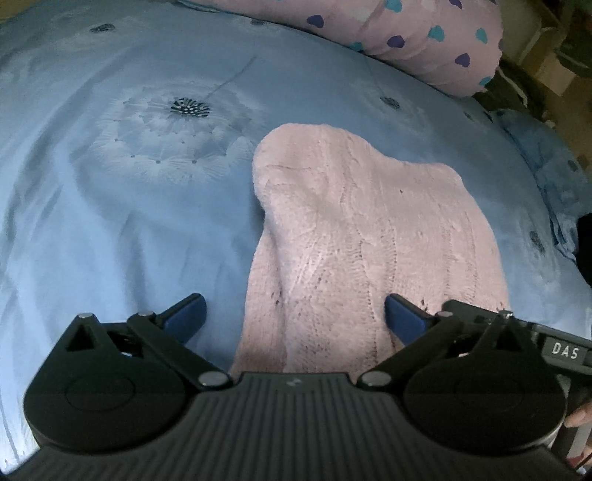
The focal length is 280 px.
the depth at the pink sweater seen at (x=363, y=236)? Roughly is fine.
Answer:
15 cm from the camera.
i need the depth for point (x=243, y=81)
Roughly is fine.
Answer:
Depth: 32 cm.
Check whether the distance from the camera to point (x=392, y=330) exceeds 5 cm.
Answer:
Yes
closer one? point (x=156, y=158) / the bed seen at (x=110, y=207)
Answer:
Closer: the bed seen at (x=110, y=207)
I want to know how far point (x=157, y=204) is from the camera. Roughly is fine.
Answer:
About 19 cm.
